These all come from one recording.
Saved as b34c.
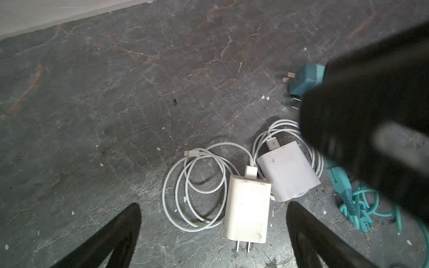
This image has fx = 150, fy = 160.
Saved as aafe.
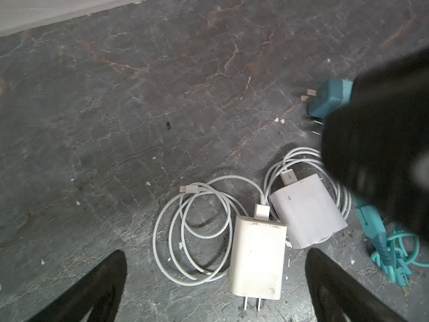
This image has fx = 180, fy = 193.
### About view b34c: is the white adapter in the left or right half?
Right.

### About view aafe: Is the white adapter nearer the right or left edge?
Right.

